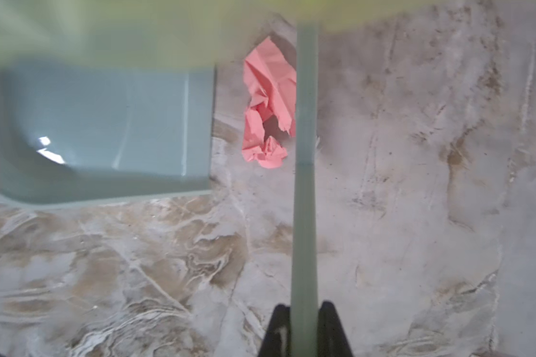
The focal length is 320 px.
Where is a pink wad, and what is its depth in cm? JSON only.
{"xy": [270, 79], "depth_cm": 20.4}
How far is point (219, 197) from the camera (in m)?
0.227
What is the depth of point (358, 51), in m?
0.219
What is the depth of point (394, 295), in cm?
28.7
